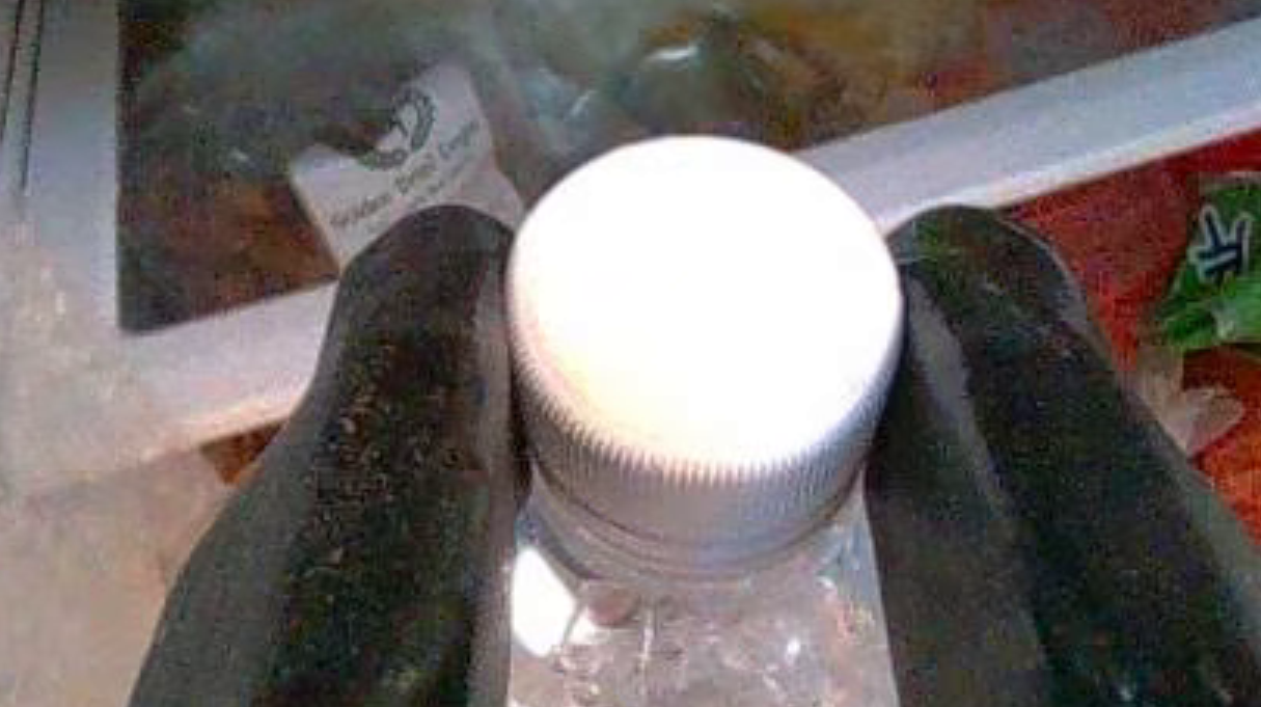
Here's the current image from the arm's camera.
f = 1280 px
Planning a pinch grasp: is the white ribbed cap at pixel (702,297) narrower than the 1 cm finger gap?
no

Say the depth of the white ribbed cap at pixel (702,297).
3.4 in

